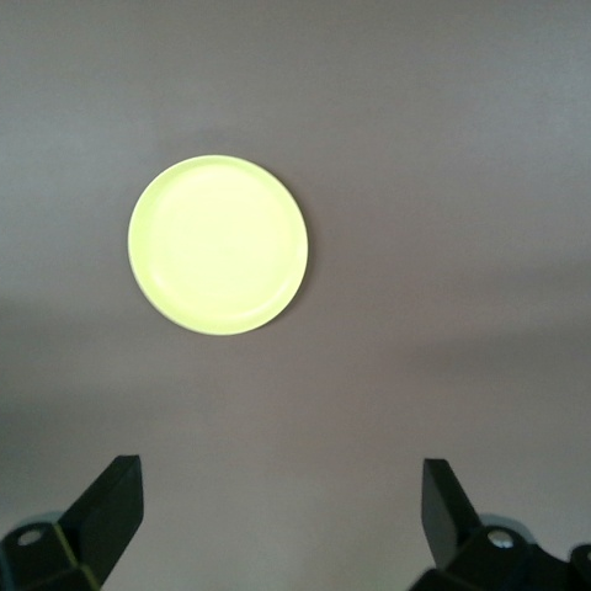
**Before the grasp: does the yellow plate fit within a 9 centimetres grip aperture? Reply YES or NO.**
NO

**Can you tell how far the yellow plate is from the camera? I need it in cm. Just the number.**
49.6

